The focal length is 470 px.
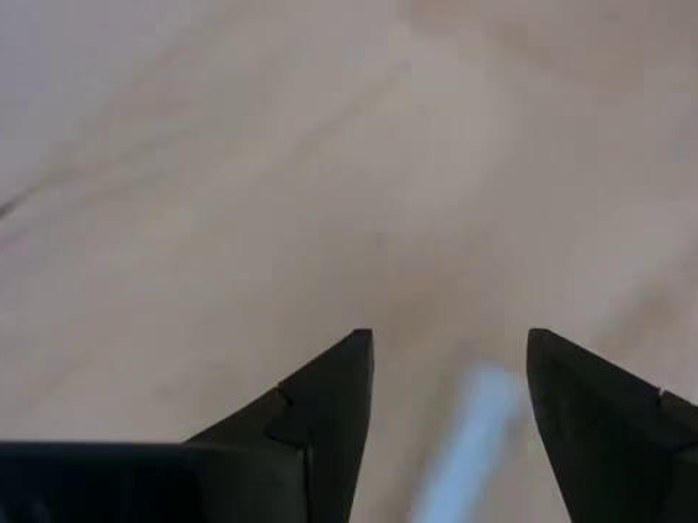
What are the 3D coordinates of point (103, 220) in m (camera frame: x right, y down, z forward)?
(-0.070, -0.012, 0.142)

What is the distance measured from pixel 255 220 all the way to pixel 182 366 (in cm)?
4.8

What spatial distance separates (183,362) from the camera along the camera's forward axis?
142 millimetres

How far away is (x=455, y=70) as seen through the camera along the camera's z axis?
14.2 centimetres

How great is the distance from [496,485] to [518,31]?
14.2 centimetres

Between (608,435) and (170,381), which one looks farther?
(170,381)

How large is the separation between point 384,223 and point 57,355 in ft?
0.33

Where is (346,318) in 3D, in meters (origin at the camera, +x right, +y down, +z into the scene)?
(0.000, 0.017, 0.142)

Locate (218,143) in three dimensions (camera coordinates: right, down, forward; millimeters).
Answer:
(-38, -35, 142)

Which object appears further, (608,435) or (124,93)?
(124,93)

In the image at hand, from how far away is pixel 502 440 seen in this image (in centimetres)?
14.1

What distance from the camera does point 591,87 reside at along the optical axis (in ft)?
0.46

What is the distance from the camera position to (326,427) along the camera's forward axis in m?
0.07

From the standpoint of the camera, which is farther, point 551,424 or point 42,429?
point 42,429

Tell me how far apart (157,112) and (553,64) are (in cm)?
12.0

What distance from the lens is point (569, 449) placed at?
0.256 feet

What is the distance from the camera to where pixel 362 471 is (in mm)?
142

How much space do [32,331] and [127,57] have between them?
8.3 cm

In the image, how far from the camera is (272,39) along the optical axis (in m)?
0.14

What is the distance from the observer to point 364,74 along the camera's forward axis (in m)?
0.14

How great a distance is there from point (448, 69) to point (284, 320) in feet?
0.30
